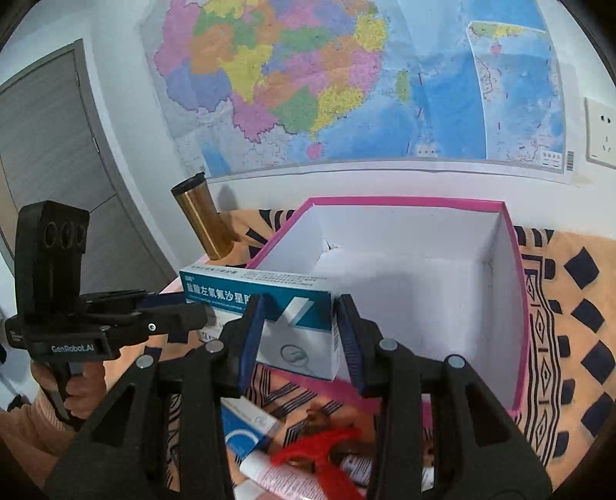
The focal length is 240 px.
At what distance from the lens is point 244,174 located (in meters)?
0.530

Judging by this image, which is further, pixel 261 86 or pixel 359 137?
pixel 261 86

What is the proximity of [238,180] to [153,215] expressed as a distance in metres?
0.955

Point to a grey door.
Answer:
(57, 185)

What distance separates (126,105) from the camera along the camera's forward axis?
0.704 meters

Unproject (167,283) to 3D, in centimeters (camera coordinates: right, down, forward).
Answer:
(-87.2, 27.4, 138.6)

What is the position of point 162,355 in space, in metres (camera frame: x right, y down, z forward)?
(-0.234, 0.196, 0.324)

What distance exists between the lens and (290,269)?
13.75 inches

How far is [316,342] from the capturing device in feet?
0.389

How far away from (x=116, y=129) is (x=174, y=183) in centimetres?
68.1

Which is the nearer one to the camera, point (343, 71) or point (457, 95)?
point (457, 95)

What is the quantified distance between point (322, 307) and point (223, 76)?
490mm

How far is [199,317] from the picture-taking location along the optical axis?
5.72 inches

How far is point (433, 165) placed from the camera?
282mm

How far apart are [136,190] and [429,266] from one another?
1.450 meters

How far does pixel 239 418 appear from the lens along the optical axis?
7.67 inches

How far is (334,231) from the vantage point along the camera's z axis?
39.1 cm

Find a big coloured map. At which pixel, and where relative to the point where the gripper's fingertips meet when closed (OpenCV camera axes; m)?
(346, 85), offset (0.068, -0.262, 0.153)

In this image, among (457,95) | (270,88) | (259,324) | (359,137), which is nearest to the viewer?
(259,324)
